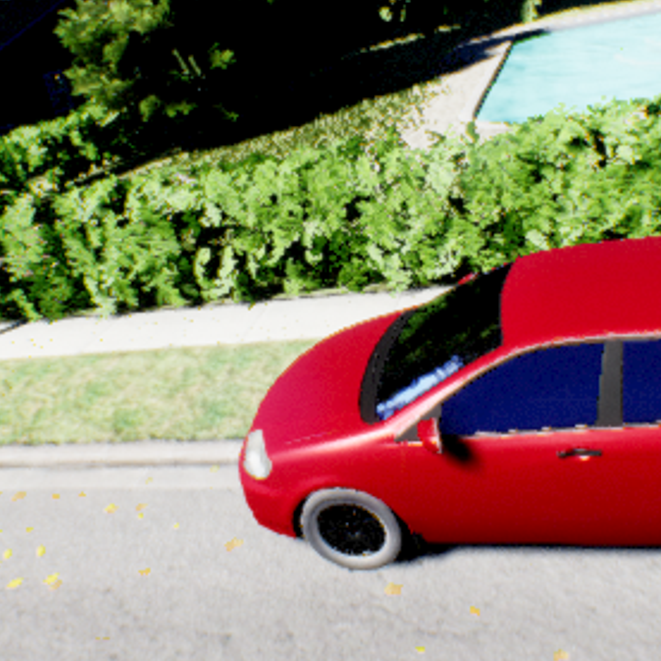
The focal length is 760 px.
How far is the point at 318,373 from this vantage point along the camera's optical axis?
5884 millimetres

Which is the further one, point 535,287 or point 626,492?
point 535,287

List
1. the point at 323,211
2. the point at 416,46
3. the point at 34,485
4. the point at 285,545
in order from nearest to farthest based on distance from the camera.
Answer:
the point at 285,545
the point at 34,485
the point at 323,211
the point at 416,46

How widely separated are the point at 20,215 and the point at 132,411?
4075 mm

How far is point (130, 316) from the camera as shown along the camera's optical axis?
10.6 metres

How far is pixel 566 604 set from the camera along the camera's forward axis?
4775mm

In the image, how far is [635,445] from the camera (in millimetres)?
4366

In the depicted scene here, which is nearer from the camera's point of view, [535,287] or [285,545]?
[535,287]

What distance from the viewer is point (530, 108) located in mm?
28595

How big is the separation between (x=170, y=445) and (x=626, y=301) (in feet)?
14.6

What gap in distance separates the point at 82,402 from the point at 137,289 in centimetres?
232

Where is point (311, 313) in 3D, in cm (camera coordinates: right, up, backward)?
(-22, 25, -935)

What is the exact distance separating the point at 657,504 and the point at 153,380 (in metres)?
5.68

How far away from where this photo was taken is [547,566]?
200 inches

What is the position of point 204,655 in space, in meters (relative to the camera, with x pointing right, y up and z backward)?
(-0.79, -2.02, -5.12)

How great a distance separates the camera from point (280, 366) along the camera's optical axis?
8252mm

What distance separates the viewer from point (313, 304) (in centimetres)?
960

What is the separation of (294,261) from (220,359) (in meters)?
2.29

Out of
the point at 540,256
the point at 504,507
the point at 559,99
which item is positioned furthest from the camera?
the point at 559,99

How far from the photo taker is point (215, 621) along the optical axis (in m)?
5.35

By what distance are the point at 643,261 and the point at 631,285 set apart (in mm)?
341

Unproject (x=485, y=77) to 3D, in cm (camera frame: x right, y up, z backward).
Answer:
(491, 803, -2314)

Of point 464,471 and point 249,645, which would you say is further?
point 249,645
